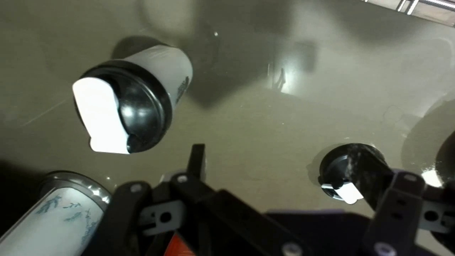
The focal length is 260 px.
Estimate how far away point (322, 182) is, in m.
0.414
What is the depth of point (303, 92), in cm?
36.2
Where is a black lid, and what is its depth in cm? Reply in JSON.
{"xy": [139, 91], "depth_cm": 23.7}
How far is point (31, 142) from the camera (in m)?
0.506
